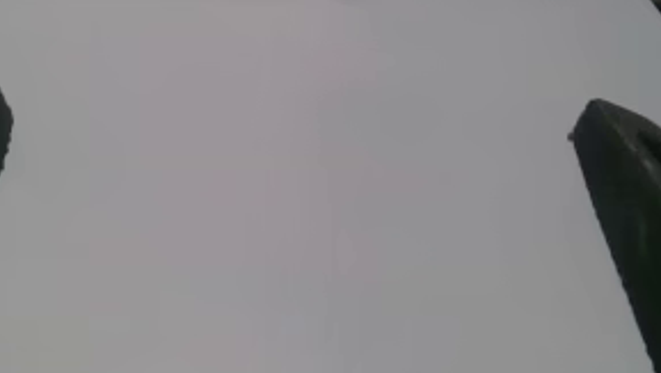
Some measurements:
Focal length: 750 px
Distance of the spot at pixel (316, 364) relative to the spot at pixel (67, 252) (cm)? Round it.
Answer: 11
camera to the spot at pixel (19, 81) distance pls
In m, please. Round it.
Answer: 0.37
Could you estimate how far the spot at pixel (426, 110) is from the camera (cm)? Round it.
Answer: 39
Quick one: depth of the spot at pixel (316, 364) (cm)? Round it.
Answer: 28
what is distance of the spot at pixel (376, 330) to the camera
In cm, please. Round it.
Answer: 30
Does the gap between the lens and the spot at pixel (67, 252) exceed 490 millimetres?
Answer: No.
